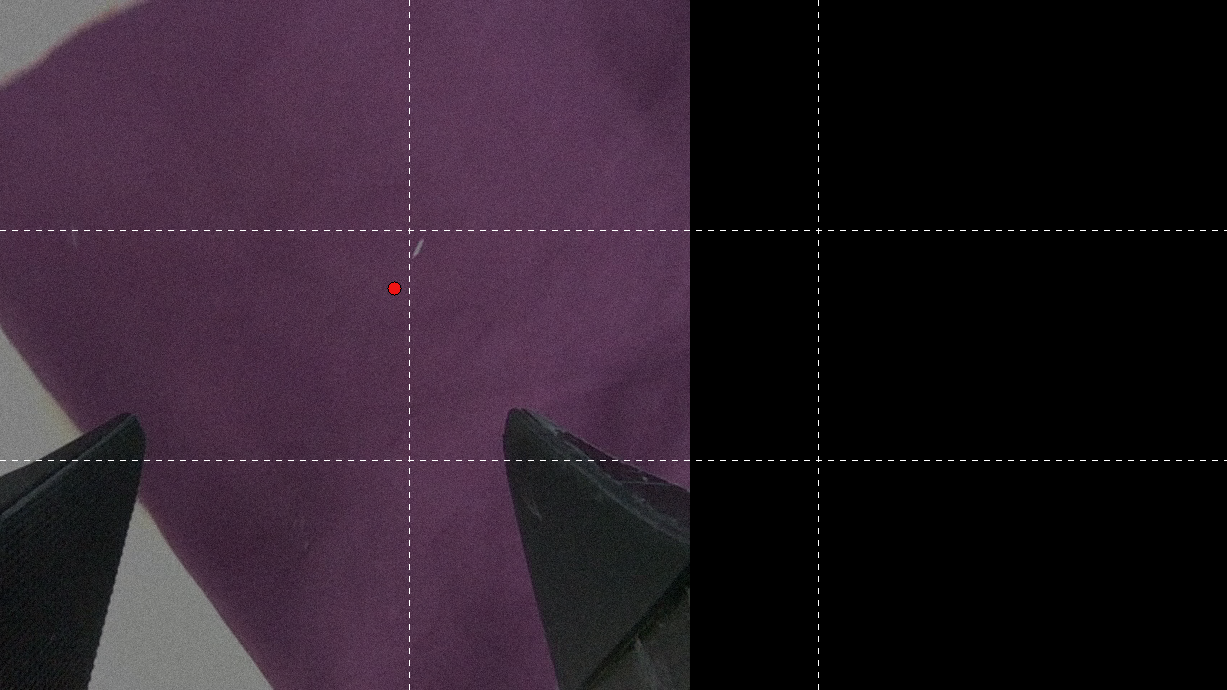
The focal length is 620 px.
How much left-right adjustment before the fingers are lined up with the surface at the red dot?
28 mm right

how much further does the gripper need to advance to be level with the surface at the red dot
approx. 95 mm

